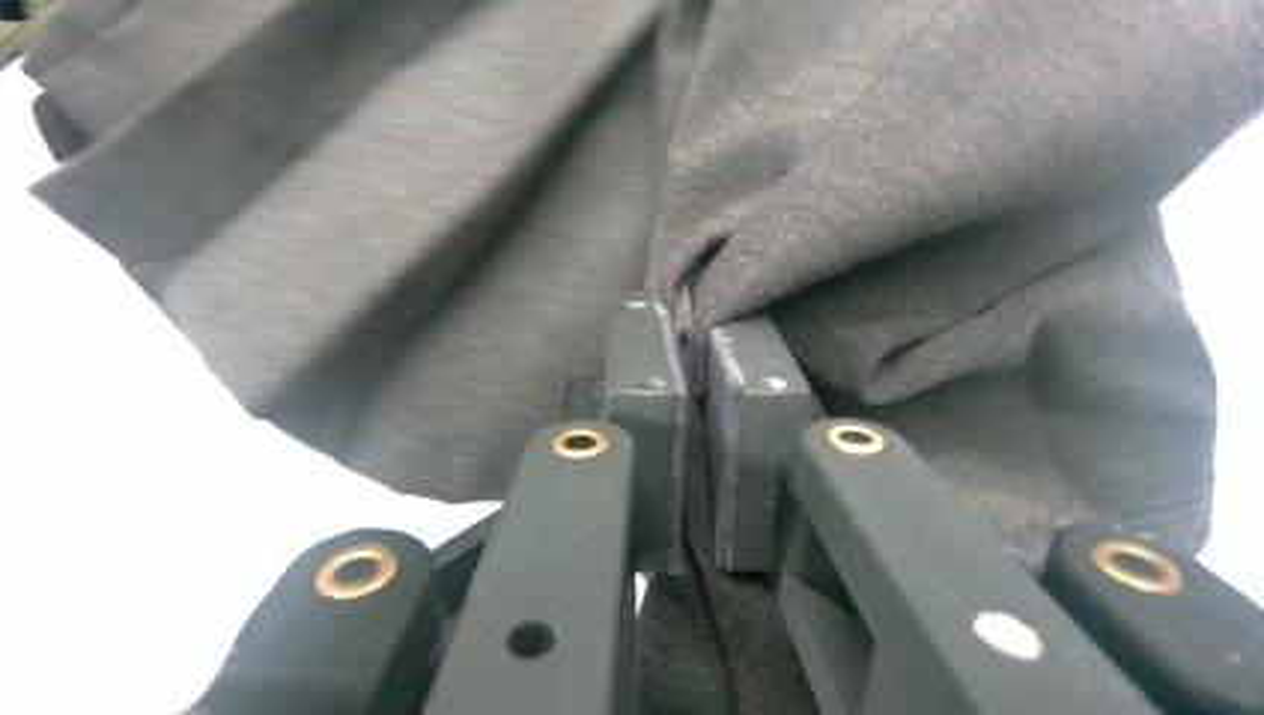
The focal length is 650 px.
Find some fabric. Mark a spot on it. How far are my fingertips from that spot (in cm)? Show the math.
Where the fingertips would meet: pixel (681, 407), depth: about 11.2 cm
Fabric: pixel (383, 183), depth: about 16.8 cm
Forward = object depth - fingertip depth = 16.8 - 11.2 = 5.6 cm
Right of the fingertips: about -7.3 cm
Down from the fingertips: about -5.4 cm
Straight-line distance = sqrt(forward^2 + right^2 + down^2) = sqrt(5.6^2 + (-7.3)^2 + (-5.4)^2) = 10.7 cm
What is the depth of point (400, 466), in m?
0.16
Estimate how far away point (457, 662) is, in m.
0.05
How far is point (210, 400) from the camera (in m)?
0.20
